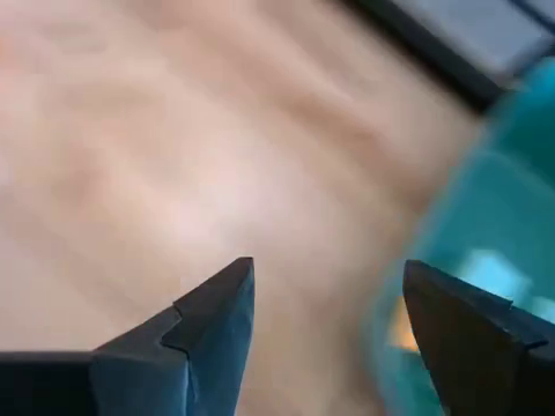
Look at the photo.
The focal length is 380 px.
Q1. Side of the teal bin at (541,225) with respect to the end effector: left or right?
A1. Right

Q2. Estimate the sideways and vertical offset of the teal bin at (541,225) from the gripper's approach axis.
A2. Right 15.7 cm, down 4.4 cm

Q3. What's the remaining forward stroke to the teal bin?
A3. ~14.1 cm

